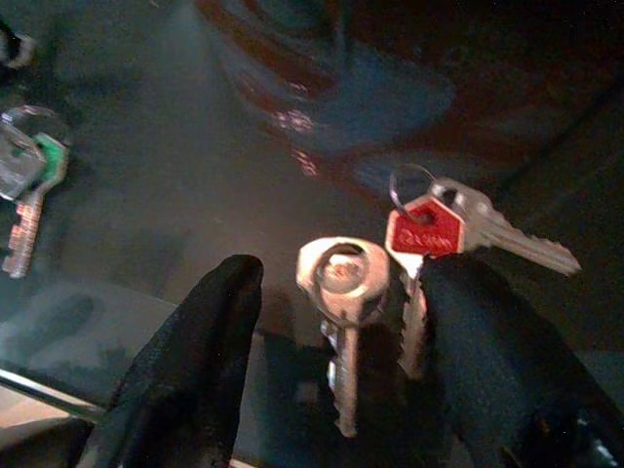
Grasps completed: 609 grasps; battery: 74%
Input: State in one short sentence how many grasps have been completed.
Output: 609 grasps have been completed.
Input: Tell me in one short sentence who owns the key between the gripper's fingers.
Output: I can't tell who owns it from the photo.
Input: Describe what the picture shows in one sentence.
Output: Several keys on rings lie on a dark, shiny surface, with two black gripper fingers reaching toward them.
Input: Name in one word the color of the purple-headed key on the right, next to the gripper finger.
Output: Red
Input: Could you work out the distance between the surface at (x=37, y=375) and the red-tagged keys located at (x=429, y=235)? Use m. No need to be exact.
Output: 0.12
